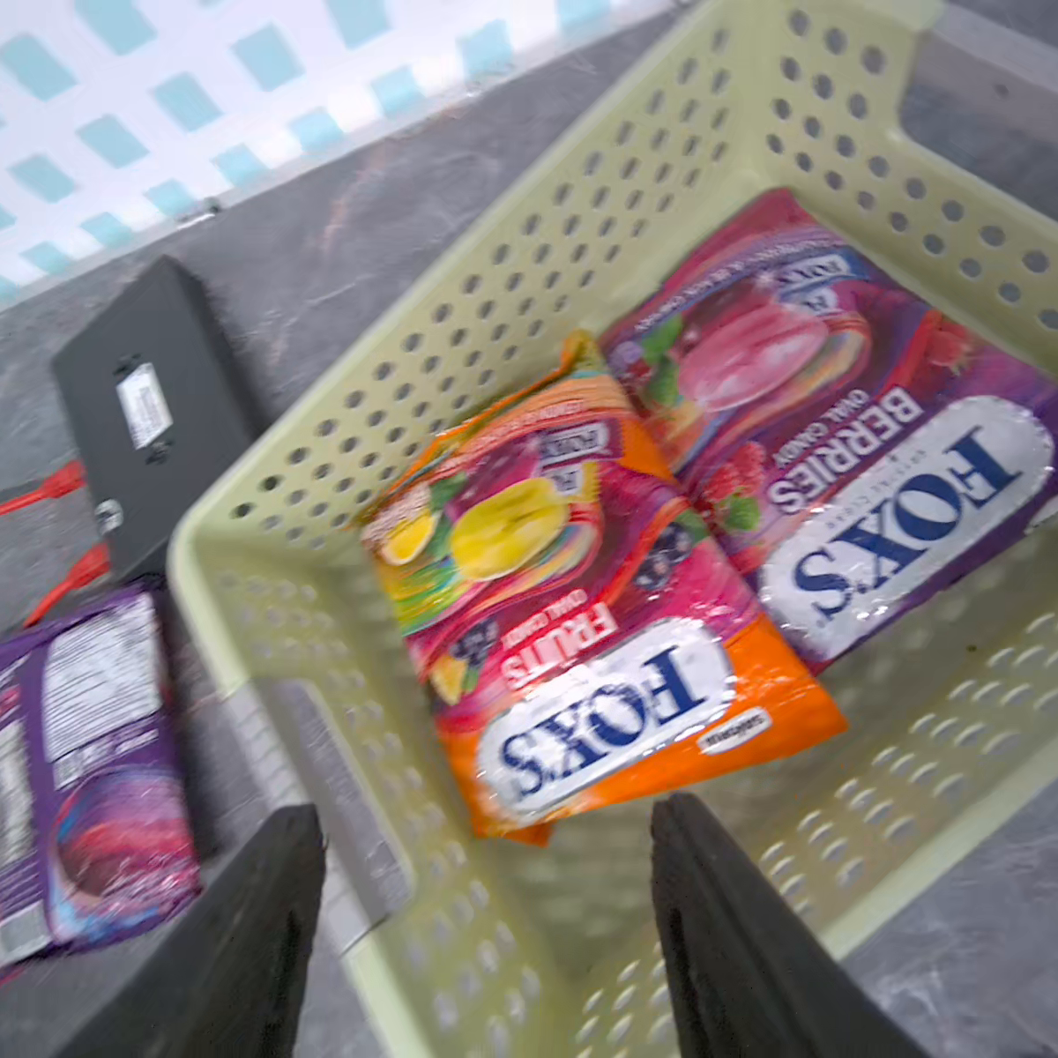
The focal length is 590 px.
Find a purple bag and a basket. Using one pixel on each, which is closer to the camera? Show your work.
Purple bag: pixel (88, 861), depth ≈ 26.6 cm
Basket: pixel (923, 773), depth ≈ 15.9 cm
Comparison: 15.9 < 26.6
Closer: basket
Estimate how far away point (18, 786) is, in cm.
29.2
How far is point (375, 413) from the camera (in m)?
0.24
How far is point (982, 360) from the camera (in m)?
0.20
